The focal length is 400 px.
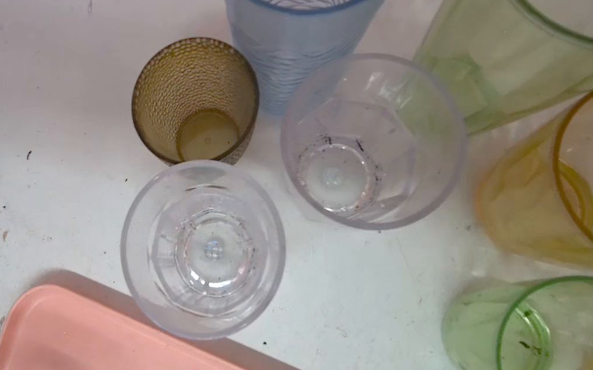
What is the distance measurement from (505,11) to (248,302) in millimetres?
154

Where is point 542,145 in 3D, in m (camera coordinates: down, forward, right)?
(-0.017, 0.225, 0.106)

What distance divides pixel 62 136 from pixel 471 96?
0.897 ft

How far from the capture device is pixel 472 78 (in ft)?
0.721

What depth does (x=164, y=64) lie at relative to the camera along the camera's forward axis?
22.8 centimetres

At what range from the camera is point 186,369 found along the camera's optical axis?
26.2 cm

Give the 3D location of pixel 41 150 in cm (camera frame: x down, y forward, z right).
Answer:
(-2.7, 27.9, -20.5)

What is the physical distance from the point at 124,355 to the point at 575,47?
278 millimetres

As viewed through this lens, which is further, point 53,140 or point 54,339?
point 53,140

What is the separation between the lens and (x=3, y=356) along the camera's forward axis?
0.243m

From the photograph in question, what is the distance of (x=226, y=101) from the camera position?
27.8 cm

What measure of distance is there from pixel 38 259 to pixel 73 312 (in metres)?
0.049

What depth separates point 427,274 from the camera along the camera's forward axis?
294mm

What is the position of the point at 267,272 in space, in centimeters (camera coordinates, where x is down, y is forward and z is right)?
(4.1, 20.2, -1.6)

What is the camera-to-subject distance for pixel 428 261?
0.295 metres

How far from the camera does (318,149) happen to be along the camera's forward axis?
298 mm

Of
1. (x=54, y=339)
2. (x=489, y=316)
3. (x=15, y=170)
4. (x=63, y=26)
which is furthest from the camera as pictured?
(x=63, y=26)

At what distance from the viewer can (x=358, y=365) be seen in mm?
278

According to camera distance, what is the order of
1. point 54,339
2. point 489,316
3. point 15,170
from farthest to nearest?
point 15,170, point 54,339, point 489,316

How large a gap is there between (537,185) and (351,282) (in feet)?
0.370

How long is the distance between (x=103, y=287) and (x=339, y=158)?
7.58 inches

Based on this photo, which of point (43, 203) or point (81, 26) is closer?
point (43, 203)
